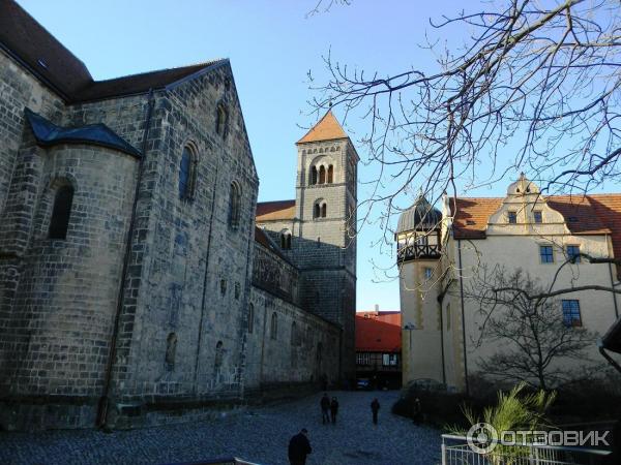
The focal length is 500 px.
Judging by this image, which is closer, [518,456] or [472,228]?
[518,456]

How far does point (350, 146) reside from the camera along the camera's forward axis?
165 feet

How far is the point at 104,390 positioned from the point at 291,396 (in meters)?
19.1

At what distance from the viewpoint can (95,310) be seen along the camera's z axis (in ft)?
47.6

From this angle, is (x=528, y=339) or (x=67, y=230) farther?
(x=528, y=339)

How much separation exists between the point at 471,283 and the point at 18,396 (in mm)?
18949

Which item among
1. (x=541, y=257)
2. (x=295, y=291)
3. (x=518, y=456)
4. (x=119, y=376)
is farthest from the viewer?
(x=295, y=291)

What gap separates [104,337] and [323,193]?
117 ft

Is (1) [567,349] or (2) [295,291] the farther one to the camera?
(2) [295,291]

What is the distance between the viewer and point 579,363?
73.7 feet

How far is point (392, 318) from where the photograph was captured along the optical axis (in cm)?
6331

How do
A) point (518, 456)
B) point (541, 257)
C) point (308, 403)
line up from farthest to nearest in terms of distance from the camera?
point (308, 403)
point (541, 257)
point (518, 456)

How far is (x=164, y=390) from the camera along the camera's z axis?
16.0 metres

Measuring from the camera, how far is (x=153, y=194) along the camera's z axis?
52.7ft

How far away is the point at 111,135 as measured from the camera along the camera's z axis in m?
16.4

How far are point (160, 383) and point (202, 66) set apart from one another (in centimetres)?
1279

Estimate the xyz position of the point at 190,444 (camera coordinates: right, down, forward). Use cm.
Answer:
(-315, 561, 1322)

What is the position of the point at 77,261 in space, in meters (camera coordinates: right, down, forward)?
(-6.83, 0.86, 14.67)

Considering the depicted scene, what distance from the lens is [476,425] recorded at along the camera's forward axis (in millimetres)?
8867

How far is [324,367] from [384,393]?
5.35 meters

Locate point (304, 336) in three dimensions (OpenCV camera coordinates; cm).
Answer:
(-40, 733, 3531)

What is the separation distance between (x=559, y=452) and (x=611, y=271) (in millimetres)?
20146

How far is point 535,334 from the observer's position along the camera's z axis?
19094 mm
